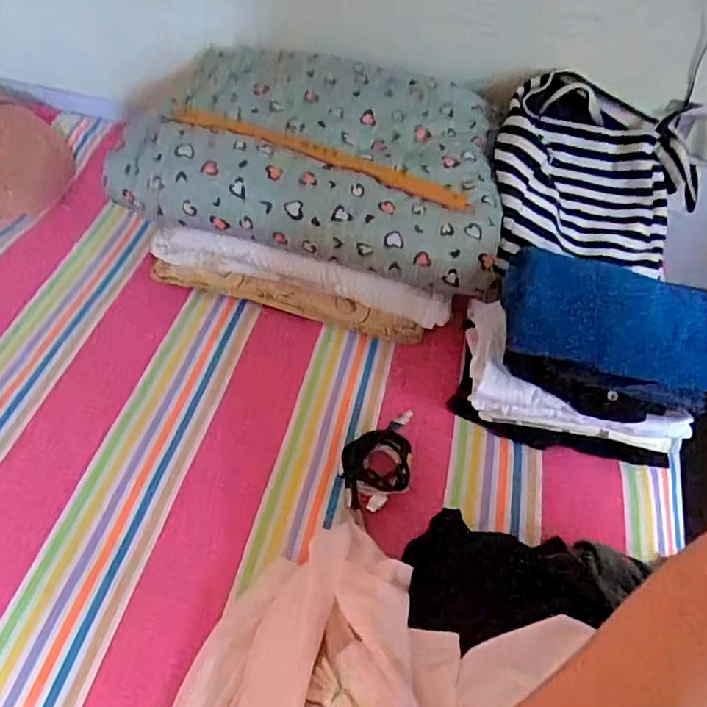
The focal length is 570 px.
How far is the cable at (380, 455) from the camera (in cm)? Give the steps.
Opposite edges: (410, 410), (352, 511)
Real size ≈ 14.5 cm
Size in pixels = √((410 - 352)² + (511 - 410)²) = 116 px
Depth = focal length · real size / size in pixels = 570 · 14.5 / 116 = 71.2 cm
